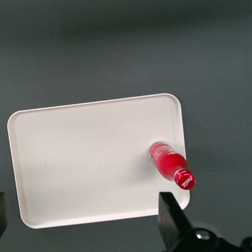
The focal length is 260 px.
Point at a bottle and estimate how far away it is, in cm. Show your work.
Pixel: (171, 164)
Edge pixels: (162, 176), (182, 156)
Size in the image = √((182 - 162)² + (176 - 156)²) = 28 px
Real size ≈ 4.8 cm
Depth = focal length × real size / size in the image = 260 × 4.8 / 28 = 44.6 cm
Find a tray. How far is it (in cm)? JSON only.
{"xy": [79, 155], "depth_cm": 57.0}
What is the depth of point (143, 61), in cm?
56.0
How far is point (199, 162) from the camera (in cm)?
57.2
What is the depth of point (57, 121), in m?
0.565
